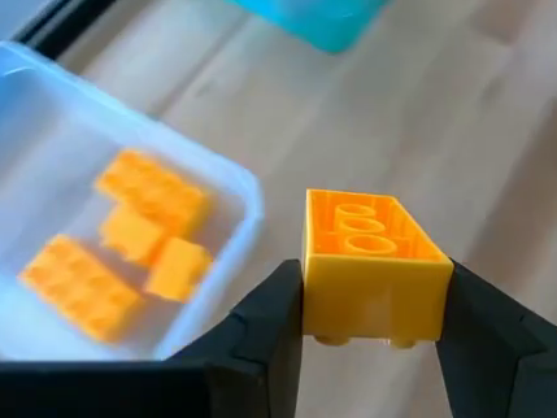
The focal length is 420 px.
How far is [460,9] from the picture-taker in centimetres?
30.9

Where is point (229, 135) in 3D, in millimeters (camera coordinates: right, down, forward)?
(-33, -51, 296)

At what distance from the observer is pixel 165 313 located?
0.26 metres

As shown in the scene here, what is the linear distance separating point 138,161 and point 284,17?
14.3 cm

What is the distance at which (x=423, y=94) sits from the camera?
290mm

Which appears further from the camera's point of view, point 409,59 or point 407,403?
point 409,59

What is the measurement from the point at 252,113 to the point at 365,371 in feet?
0.61

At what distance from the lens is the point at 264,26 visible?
321 mm

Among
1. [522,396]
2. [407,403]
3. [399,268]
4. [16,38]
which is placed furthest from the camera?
[16,38]

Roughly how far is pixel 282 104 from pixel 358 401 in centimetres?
19.9

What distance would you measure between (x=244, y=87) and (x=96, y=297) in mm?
168

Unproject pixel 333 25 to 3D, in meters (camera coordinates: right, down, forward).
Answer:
(0.036, -0.120, 0.271)

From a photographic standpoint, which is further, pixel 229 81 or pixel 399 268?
pixel 229 81

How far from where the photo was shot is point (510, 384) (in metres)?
0.06

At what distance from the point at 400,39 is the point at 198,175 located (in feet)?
0.59

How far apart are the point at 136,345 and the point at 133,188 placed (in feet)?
0.31

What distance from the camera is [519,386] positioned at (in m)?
0.06

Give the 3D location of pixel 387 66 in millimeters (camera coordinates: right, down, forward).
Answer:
(80, -104, 300)

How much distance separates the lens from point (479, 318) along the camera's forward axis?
7.1 centimetres

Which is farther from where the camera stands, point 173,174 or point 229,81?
point 229,81

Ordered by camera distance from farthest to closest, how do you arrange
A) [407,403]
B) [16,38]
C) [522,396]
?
[16,38], [407,403], [522,396]

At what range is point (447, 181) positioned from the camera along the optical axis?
269 millimetres

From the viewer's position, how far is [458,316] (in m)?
0.08
